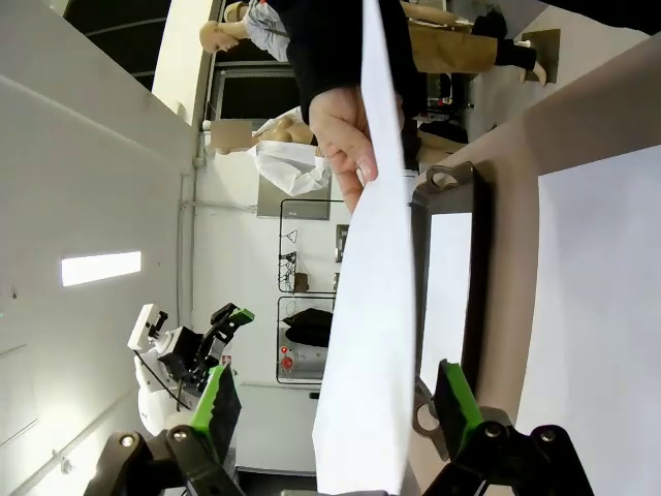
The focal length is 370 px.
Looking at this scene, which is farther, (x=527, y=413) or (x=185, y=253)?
(x=185, y=253)

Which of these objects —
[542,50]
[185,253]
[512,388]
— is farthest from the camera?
[185,253]

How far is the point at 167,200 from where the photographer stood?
368.4 centimetres

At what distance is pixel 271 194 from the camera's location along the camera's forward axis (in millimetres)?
4308

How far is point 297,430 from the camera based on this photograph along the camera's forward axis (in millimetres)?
4558

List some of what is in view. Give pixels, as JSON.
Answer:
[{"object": "sheet", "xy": [367, 341]}]

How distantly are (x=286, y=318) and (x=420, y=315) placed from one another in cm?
393.5

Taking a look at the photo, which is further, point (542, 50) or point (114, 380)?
point (114, 380)

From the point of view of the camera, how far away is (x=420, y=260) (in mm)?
681

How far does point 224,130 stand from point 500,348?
2.062 meters

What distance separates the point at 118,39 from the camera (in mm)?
3764

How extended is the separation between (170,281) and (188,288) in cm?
46.8

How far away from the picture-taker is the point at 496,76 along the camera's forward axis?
2030 millimetres

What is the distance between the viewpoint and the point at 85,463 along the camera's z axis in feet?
6.420

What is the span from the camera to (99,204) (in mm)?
2383

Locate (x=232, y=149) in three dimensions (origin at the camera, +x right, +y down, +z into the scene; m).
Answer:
(-0.586, -0.653, 2.085)

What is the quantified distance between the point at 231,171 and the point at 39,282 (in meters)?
2.917

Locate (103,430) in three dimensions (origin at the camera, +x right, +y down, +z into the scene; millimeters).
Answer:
(-1771, 1318, 2299)
